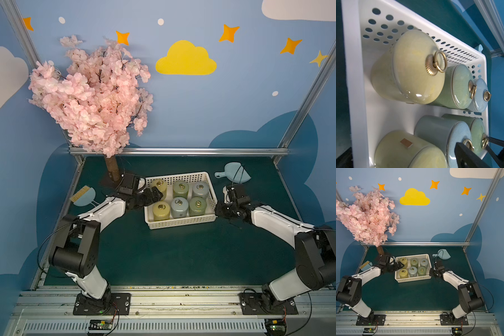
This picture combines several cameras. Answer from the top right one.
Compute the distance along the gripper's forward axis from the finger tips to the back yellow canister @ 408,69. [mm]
35 millimeters in the pointing direction.
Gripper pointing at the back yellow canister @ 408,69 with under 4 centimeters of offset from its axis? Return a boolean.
False
